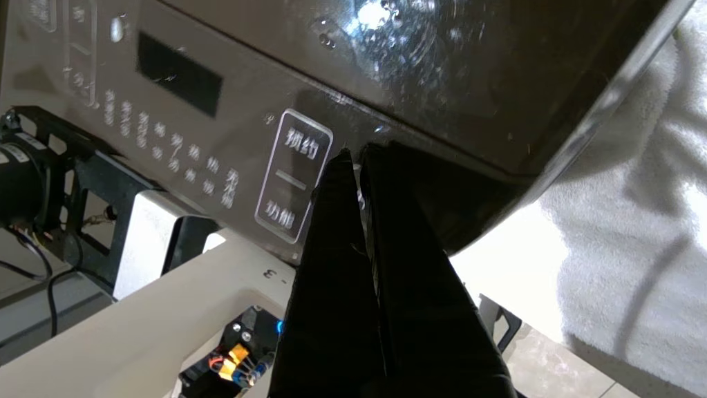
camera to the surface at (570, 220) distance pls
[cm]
The depth is 29.9cm.

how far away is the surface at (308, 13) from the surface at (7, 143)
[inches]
~19.8in

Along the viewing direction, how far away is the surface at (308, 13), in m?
0.132m from the camera.

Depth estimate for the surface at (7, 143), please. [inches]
Close to 18.6in.

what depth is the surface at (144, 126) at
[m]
About 0.186m from the camera.

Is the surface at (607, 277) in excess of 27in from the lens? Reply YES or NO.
NO

